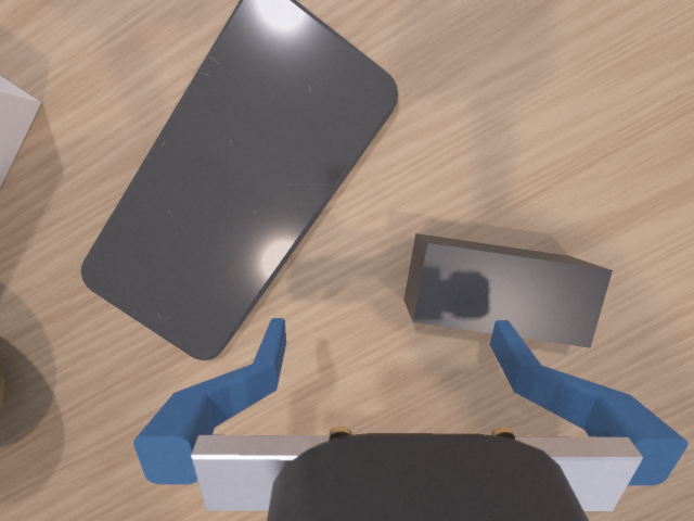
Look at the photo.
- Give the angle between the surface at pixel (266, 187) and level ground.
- 0 degrees
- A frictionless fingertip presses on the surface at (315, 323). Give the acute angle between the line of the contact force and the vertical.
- 0 degrees
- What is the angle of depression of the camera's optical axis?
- 79 degrees
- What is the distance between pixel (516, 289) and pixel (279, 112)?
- 12.4 cm
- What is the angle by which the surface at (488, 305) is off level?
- 0 degrees
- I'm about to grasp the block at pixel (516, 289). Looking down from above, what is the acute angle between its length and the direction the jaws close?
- 7 degrees
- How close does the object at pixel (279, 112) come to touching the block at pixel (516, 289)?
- 4.2 cm
